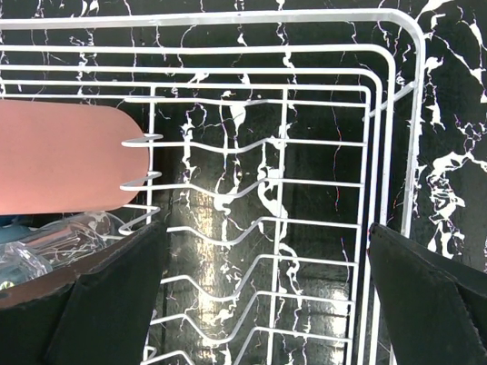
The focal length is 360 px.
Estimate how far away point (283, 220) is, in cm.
29.7
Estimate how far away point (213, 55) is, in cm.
30.6
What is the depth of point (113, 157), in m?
0.250
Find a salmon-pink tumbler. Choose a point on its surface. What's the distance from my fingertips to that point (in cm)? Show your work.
Where the fingertips would meet: at (264, 233), depth ≈ 14.9 cm
Salmon-pink tumbler: at (48, 156), depth ≈ 20.1 cm
Forward = object depth − fingertip depth = 20.1 − 14.9 = 5.2 cm
Right of the fingertips ≈ -12.4 cm
Down from the fingertips ≈ -3.7 cm
Total distance = √(forward² + right² + down²) = √(5.2² + (-12.4)² + (-3.7)²) = 13.9 cm
